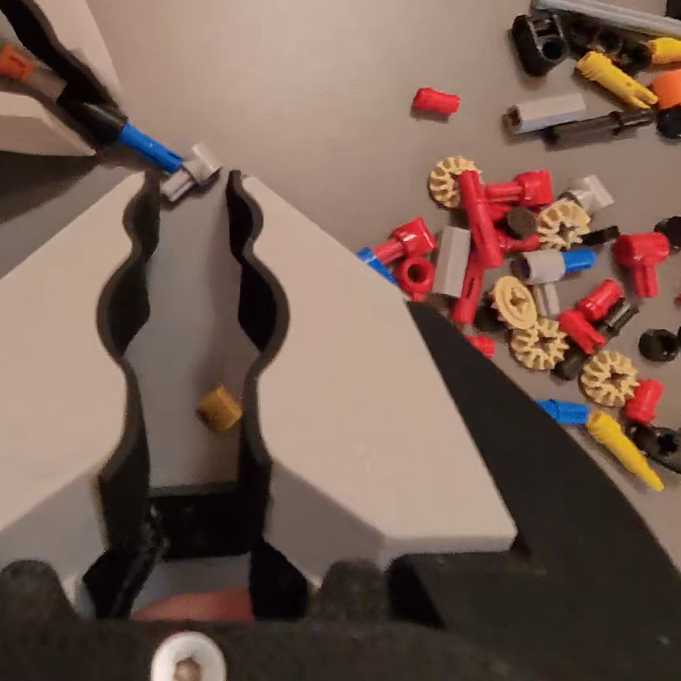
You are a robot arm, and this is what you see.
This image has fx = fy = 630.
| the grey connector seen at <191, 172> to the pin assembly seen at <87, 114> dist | 3 centimeters |
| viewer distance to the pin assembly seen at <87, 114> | 13 centimeters |
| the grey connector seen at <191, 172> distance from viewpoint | 14 centimeters |
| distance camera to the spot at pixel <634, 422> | 17 centimeters |
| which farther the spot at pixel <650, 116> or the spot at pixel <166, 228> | The spot at pixel <650, 116> |
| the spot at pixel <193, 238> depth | 15 centimeters |
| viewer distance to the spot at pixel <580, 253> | 17 centimeters |
